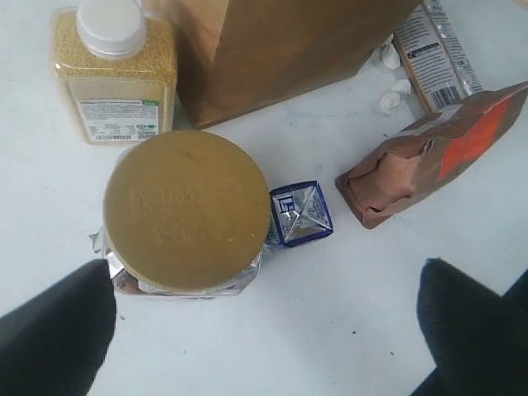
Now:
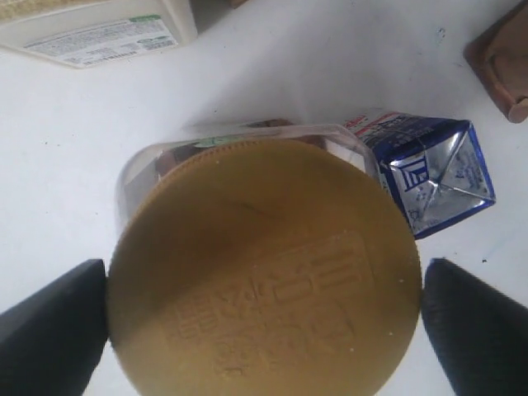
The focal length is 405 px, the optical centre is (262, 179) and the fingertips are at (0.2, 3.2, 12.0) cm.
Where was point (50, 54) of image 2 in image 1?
[87, 116]
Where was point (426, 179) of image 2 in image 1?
[293, 210]
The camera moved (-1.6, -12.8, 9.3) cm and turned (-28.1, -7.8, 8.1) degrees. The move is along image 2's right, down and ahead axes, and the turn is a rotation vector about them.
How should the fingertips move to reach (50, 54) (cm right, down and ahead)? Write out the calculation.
Same point in image 1: (87, 116)
Lens distortion: small
With the camera's turn undone = (87, 116) rotated by (28.1, 7.8, -8.1) degrees = (98, -85)
Shift in y = -85 − 54 = -139 px
Pixels from centre = -85 − 179 = -264 px
Depth = (focal length × move down − pixels from centre × move ahead) ÷ shift = (405 × (-12.8) − (-264) × 9.3) ÷ (-139) = (-5184 − (-2455.2)) ÷ (-139) = -2728.8 ÷ (-139) = 19.6 cm
Right of the camera ≈ -10.1 cm
Down from the camera ≈ -6.0 cm
Offset = (right, down, depth) − fingertips = (-10.1, -6.0, 19.6) − (0.2, 3.2, 12.0) = (-10.3, -9.2, 7.6) cm
If I closed now, would that point be between the fingertips? no
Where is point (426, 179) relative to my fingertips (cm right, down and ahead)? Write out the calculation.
Same point in image 1: (293, 210)
Lens distortion: small
With the camera's turn undone = (293, 210) rotated by (28.1, 7.8, -8.1) degrees = (345, -10)
Shift in y = -10 − 179 = -189 px
Pixels from centre = -10 − 179 = -189 px
Depth = (focal length × move down − pixels from centre × move ahead) ÷ shift = (405 × (-12.8) − (-189) × 9.3) ÷ (-189) = (-5184 − (-1757.7)) ÷ (-189) = -3426.3 ÷ (-189) = 18.1 cm
Right of the camera = (x − centre x) × depth ÷ focal length = (426 − 262) × 18.1 ÷ 405 = 7.3 cm
Down from the camera = (y − centre y) × depth ÷ focal length = (179 − 179) × 18.1 ÷ 405 = 0.0 cm
Offset = (right, down, depth) − fingertips = (7.3, 0.0, 18.1) − (0.2, 3.2, 12.0) = (7.1, -3.2, 6.1) cm
If I closed now, would that point be between the fingertips? no
